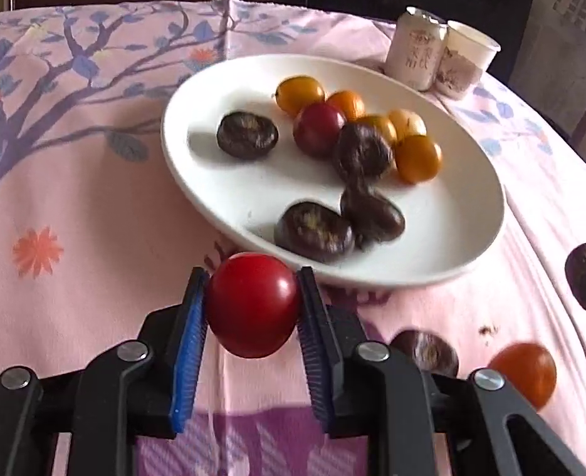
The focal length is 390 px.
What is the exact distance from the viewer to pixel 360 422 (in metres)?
0.069

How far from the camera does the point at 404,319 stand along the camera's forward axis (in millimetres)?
216

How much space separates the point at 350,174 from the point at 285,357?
131 millimetres

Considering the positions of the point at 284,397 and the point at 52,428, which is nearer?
the point at 52,428

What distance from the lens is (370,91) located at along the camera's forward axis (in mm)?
349

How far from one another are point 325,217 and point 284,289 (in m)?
0.107

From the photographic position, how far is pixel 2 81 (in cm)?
27.6

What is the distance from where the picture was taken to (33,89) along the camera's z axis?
275 mm

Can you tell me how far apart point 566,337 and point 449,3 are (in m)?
1.254

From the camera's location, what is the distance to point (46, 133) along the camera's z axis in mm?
243

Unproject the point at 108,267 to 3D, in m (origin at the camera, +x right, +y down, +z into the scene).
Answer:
(-0.099, 0.018, 0.191)

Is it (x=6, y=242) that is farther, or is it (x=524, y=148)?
(x=524, y=148)

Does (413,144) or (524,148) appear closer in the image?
(413,144)

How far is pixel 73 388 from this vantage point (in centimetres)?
6.7

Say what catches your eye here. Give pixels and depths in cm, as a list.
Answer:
- white plate (475, 186): 28.2 cm
- dark chestnut (425, 350): 18.4 cm
- orange (524, 373): 16.3 cm
- red tomato (254, 304): 10.2 cm

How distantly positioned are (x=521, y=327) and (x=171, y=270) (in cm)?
22.9

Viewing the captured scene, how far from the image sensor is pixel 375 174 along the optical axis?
0.258 m

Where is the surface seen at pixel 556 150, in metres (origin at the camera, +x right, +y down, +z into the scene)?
(0.329, -0.093, 0.387)
